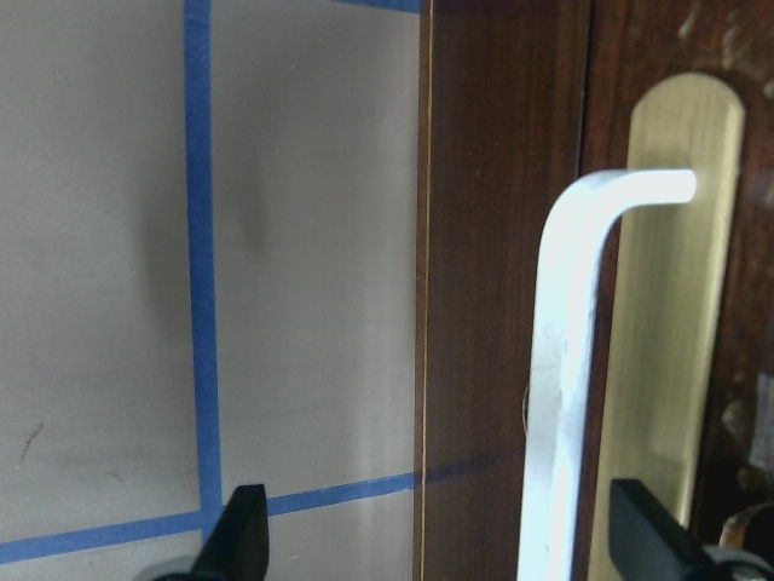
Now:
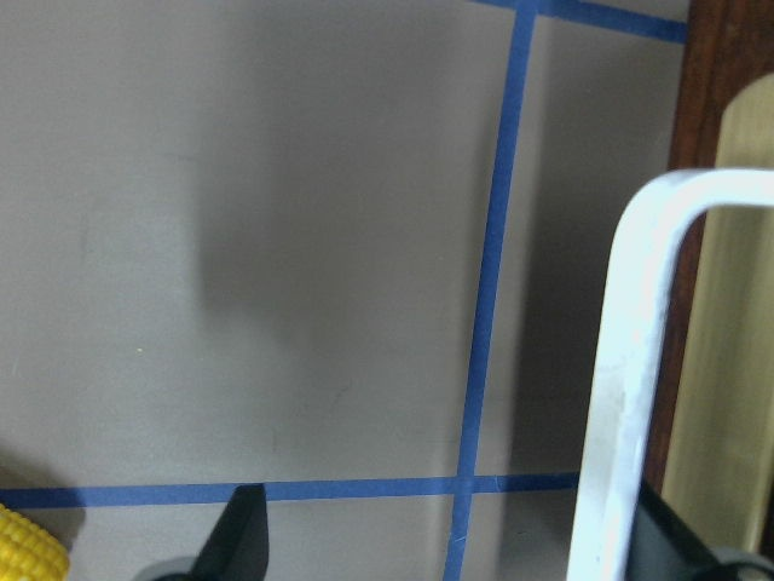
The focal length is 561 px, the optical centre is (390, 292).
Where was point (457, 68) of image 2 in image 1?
[118, 49]
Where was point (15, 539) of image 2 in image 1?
out of view
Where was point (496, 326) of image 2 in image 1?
[221, 341]
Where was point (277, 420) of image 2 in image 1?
out of view
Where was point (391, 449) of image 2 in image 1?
[111, 492]
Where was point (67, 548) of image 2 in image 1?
out of view
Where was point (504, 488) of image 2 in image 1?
hidden
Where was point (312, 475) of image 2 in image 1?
[13, 533]
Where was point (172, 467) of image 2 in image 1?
out of view
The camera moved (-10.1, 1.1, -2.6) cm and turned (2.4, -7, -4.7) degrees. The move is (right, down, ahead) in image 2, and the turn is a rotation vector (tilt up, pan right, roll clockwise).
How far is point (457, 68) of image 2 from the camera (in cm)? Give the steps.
Match in image 1: (118, 49)
Lens distortion: small
Without the rotation = (118, 49) rotated by (-2.4, 7, 4.7) degrees = (220, 70)
Disparity in x = 220 - 457 = -237 px
Pixels from centre = 220 - 390 = -170 px
Depth = (focal length × move right - pixels from centre × move ahead) / disparity = (561 × (-10.1) - (-170) × (-2.6)) / (-237) = (-5666.1 - 442) / (-237) = -6108.1 / (-237) = 25.8 cm
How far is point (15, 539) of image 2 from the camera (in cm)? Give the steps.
Match in image 1: out of view, so can't triangulate
Estimated depth ≈ 22.6 cm
